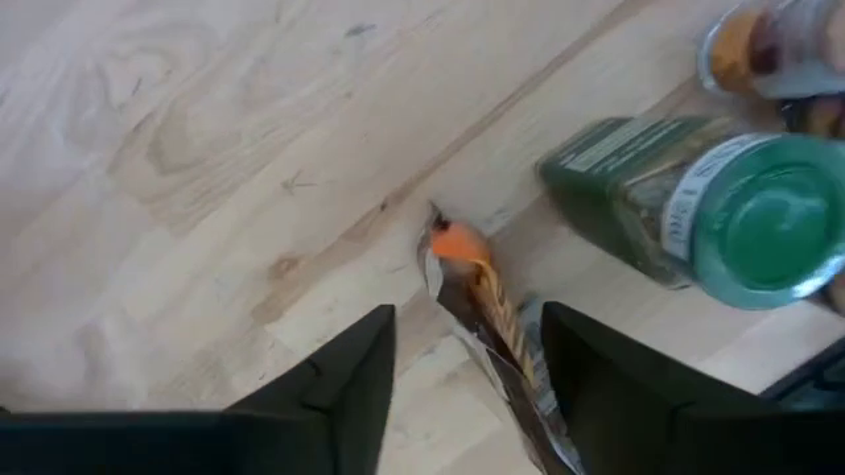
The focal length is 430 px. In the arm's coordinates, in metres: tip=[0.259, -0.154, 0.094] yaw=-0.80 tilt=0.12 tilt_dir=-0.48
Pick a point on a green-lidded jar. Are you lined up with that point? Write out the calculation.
Green-lidded jar: pixel (714, 198)
Spot straight below the gripper: (424, 218)
Offset right in the image ≈ 0.058 m
Offset up in the image ≈ 0.030 m
Image right, in the arm's axes = (cos(yaw), sin(yaw)) = (cos(-0.80), sin(-0.80)) = (0.697, -0.717)
Image up, in the arm's axes = (-sin(yaw), cos(yaw)) = (0.717, 0.697)
Move = offset right × image right + offset up × image up = 0.058 × (0.697, -0.717) + 0.030 × (0.717, 0.697) = (0.062, -0.021) m
Target = tip + move = (0.259, -0.154) + (0.062, -0.021) = (0.321, -0.175) m
Length of the move = √(0.062² + (-0.021)²) = 0.065 m
Lined up (within 0.02 m)? 0.065 ≥ 0.02, so no
